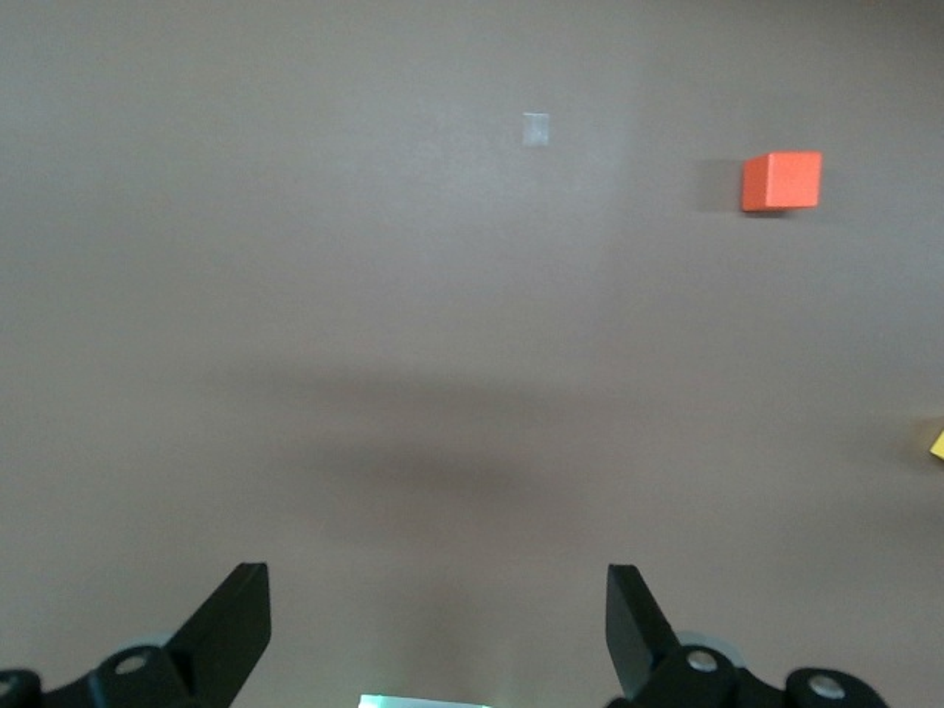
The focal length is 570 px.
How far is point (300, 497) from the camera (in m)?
0.61
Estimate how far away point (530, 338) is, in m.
0.59
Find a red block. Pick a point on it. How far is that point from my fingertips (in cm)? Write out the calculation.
Where the fingertips would meet: pixel (440, 576), depth ~ 16.4 cm
Red block: pixel (782, 180), depth ~ 52.3 cm
Forward = object depth - fingertip depth = 52.3 - 16.4 = 35.9 cm
Right of the fingertips ~ 29.2 cm
Down from the fingertips ~ -22.8 cm
Straight-line distance = sqrt(forward**2 + right**2 + down**2) = sqrt(35.9**2 + 29.2**2 + (-22.8)**2) = 51.6 cm
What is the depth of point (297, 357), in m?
0.58
